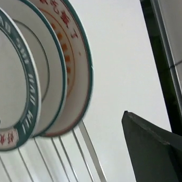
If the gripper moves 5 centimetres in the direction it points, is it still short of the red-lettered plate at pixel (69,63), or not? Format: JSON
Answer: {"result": true}
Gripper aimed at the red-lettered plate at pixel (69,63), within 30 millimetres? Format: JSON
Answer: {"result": true}
